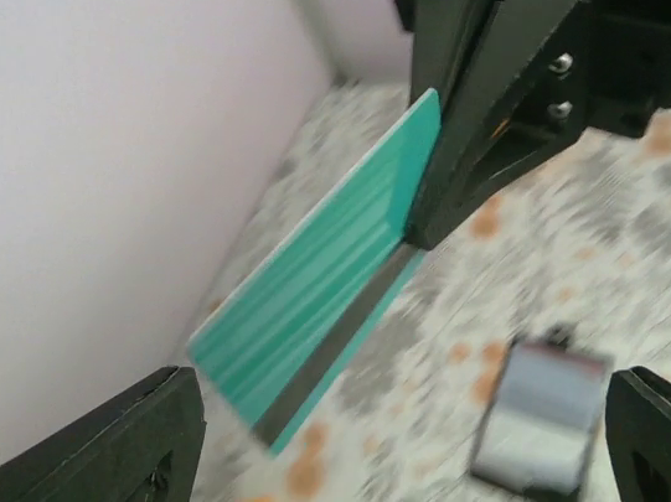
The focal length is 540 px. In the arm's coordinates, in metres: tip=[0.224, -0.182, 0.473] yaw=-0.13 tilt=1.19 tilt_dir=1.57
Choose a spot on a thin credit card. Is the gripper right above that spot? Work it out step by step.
Thin credit card: at (274, 346)
Going straight down, the gripper lands: below the image
Gap right in the image ~ -0.031 m
Gap up in the image ~ 0.017 m
Image right, in the arm's axes = (cos(yaw), sin(yaw)) = (cos(-0.13), sin(-0.13)) = (0.992, -0.130)
Image up, in the arm's axes = (-sin(yaw), cos(yaw)) = (0.130, 0.992)
Move = gap right * image right + gap up * image up = -0.031 * (0.992, -0.130) + 0.017 * (0.130, 0.992) = (-0.029, 0.021) m
Target = tip + move = (0.224, -0.182) + (-0.029, 0.021) = (0.195, -0.161) m
Distance to move = sqrt((-0.029)**2 + 0.021**2) = 0.036 m
Lined up (within 0.02 m)? 0.036 >= 0.02, so no
